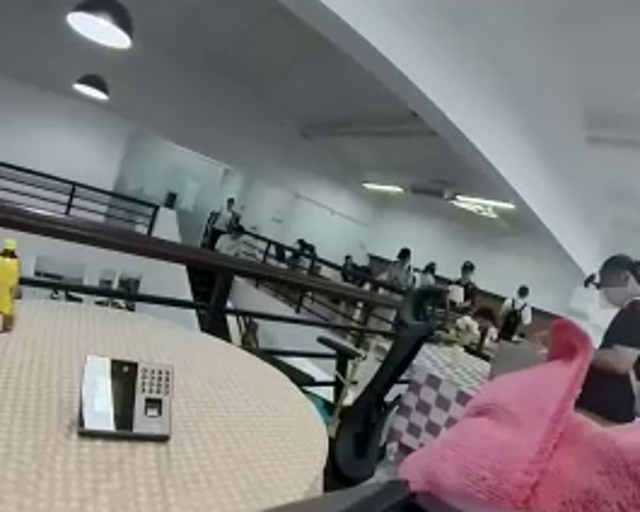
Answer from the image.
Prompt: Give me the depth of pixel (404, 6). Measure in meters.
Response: 2.03m

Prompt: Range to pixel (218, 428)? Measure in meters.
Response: 0.74m

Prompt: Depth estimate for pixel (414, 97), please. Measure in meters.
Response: 2.32m

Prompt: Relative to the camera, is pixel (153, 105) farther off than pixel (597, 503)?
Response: yes

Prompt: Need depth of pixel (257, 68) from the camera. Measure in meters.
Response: 6.23m

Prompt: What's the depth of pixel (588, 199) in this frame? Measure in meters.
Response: 4.74m

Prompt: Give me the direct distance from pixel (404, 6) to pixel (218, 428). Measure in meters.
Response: 2.41m

